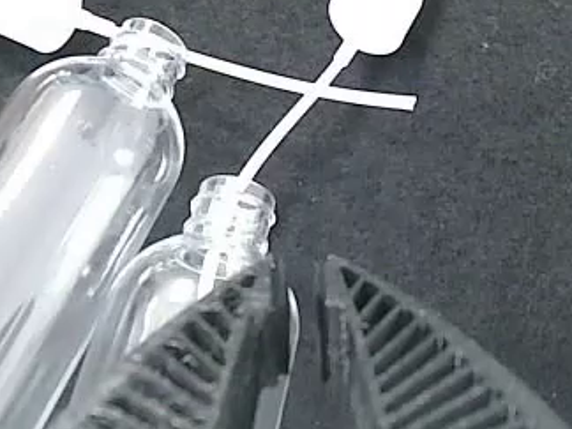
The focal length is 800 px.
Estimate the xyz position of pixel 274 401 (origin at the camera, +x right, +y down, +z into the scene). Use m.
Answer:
(-0.002, 0.042, 0.183)

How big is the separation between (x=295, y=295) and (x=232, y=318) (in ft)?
0.24

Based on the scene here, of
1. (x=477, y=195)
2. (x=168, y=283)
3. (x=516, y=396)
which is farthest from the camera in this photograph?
(x=477, y=195)

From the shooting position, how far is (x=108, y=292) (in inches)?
7.26

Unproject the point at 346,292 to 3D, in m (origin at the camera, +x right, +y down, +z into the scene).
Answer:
(0.010, 0.012, 0.125)

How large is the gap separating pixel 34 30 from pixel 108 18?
0.02 meters

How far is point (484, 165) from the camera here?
0.703 ft

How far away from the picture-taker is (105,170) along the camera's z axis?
183 mm

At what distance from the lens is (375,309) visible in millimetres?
121

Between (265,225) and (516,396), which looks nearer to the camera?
(516,396)

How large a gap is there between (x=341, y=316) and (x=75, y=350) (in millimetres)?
81

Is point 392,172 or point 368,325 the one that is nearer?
point 368,325

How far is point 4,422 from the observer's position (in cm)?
17.0

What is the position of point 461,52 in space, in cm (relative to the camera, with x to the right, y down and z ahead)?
(5.2, -4.8, 23.1)

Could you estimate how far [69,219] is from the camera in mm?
179

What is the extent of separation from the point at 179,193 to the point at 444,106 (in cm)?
7.7

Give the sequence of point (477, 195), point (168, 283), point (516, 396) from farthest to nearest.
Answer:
1. point (477, 195)
2. point (168, 283)
3. point (516, 396)

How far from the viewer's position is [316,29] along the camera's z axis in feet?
0.77

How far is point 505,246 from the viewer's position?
8.02 inches

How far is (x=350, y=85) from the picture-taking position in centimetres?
22.5

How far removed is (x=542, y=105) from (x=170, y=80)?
0.10 metres

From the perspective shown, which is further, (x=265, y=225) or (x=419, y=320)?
(x=265, y=225)

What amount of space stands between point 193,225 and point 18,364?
45 mm
